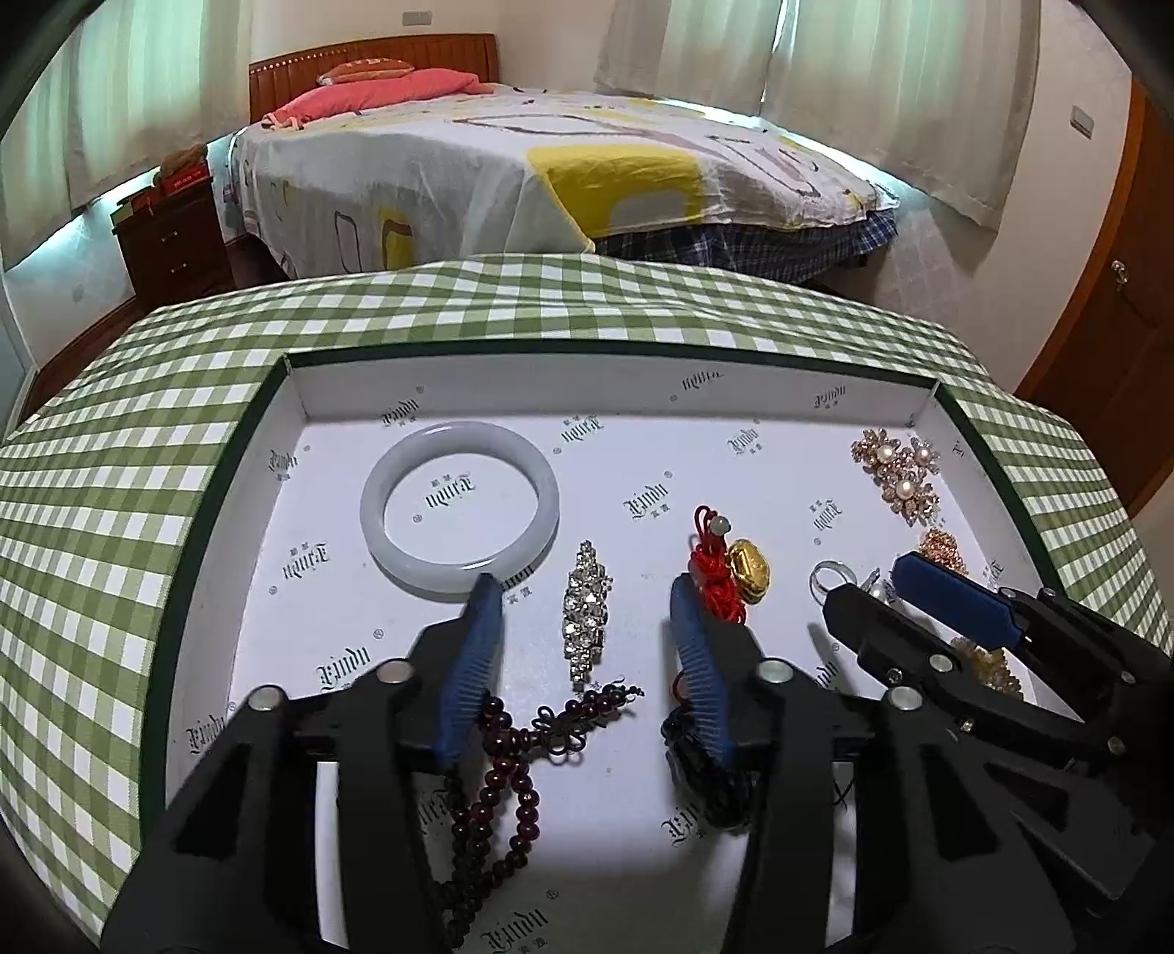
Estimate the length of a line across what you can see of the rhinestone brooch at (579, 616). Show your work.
Actual size ≈ 1.4 cm
Edges: (562, 614), (607, 620)
Size in pixels = √((607 − 562)² + (620 − 614)²) = 45 px
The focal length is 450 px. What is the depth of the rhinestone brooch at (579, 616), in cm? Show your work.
Distance = focal length × actual size / size in pixels = 450 × 1.4 / 45 = 14.0 cm
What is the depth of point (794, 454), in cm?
18.9
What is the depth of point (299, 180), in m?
0.591
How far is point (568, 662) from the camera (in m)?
0.124
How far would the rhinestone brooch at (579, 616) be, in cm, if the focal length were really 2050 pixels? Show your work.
Distance = focal length × actual size / size in pixels = 2050 × 1.4 / 45 = 63.8 cm
